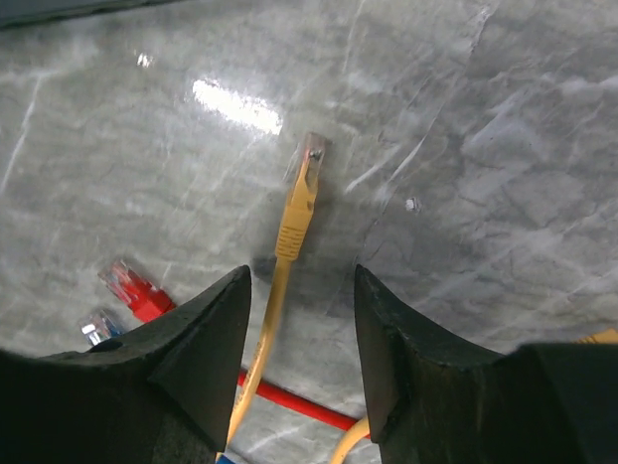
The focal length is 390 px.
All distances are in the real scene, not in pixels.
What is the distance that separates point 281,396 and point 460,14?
17.0cm

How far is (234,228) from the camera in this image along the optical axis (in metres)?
0.150

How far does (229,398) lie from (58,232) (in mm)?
109

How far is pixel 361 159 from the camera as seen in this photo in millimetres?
129

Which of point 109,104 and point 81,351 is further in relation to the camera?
point 81,351

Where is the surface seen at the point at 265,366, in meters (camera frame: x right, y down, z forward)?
(-0.020, 0.063, 0.183)

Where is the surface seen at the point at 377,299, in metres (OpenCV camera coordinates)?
(0.019, 0.018, 0.107)

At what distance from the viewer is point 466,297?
14.7 centimetres

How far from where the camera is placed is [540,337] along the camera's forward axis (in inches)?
5.90

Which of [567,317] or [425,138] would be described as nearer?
[425,138]

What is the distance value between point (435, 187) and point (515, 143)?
2.7cm

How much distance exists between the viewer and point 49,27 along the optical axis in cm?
12.5

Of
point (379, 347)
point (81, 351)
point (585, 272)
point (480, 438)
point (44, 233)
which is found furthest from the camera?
point (81, 351)

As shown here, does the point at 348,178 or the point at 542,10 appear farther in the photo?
the point at 348,178

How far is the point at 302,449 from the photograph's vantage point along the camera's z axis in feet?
0.690

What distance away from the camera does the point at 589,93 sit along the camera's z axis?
0.108m

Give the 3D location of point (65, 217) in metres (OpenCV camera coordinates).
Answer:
(-0.101, -0.006, 0.161)

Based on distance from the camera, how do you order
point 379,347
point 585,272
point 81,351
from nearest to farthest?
1. point 379,347
2. point 585,272
3. point 81,351

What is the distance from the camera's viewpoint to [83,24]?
12.3cm

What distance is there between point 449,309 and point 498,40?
95 mm

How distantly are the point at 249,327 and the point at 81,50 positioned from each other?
122 mm

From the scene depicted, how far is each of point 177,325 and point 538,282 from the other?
123mm

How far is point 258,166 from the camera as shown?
136 millimetres
